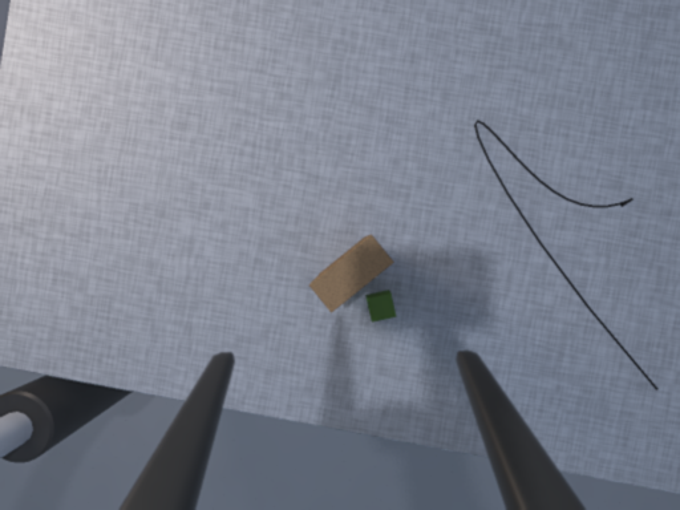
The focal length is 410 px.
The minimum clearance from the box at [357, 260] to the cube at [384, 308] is 25 millimetres.
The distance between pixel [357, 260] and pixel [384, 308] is 142 millimetres.
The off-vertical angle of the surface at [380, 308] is 90 deg.
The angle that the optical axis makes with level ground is 88 deg.
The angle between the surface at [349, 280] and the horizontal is 0 deg.
